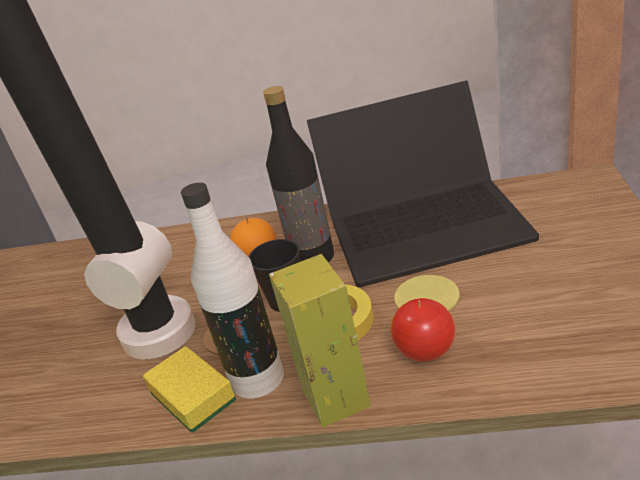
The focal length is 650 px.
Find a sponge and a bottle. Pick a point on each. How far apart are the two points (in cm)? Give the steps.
Sponge: pixel (189, 388), depth ≈ 85.3 cm
Bottle: pixel (231, 302), depth ≈ 77.9 cm
Offset in the image plane ≈ 13.6 cm
Depth offset = 85.3 − 77.9 = 7.4 cm
Straight-line distance = √(offset in the image plane² + depth offset²) = √(13.6² + 7.4²) = 15.5 cm
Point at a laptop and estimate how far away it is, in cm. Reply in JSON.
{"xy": [412, 185], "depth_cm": 118.4}
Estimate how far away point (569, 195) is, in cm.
112.3
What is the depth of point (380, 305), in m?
0.976
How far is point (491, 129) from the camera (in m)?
3.001
